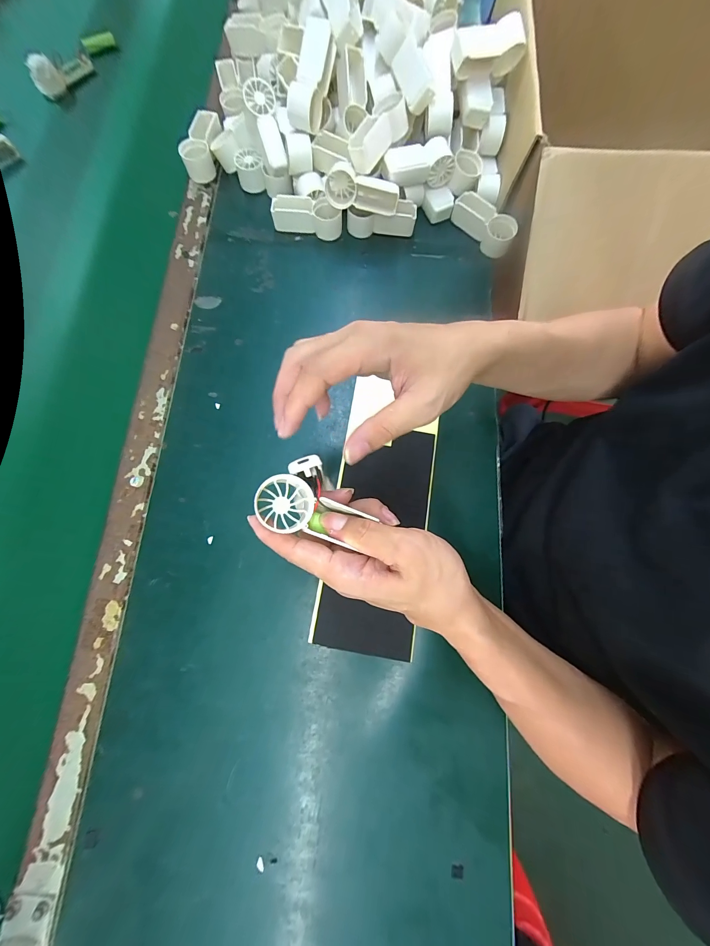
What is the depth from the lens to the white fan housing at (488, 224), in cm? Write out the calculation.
Edges: (453, 206), (511, 244)
Physical size parallel to the image plane ≈ 9.4 cm
Size in the image = √((511 - 453)² + (244 - 206)²) = 69 px
Focal length ≈ 330 px
Distance = focal length × physical size / size in the image = 330 × 9.4 / 69 = 45.0 cm
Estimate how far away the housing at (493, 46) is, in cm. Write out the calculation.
Edges: (452, 46), (526, 46)
Physical size parallel to the image plane ≈ 8.5 cm
Size in the image = 526 - 452 = 74 px
Distance = focal length × physical size / size in the image = 330 × 8.5 / 74 = 37.9 cm
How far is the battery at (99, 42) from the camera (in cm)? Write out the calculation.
Edges: (82, 49), (115, 38)
Physical size parallel to the image plane ≈ 5.7 cm
Size in the image = √((115 - 82)² + (49 - 38)²) = 35 px
Distance = focal length × physical size / size in the image = 330 × 5.7 / 35 = 53.7 cm
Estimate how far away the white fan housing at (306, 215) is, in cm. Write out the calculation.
Edges: (272, 218), (342, 218)
Physical size parallel to the image plane ≈ 9.5 cm
Size in the image = 342 - 272 = 70 px
Distance = focal length × physical size / size in the image = 330 × 9.5 / 70 = 44.8 cm
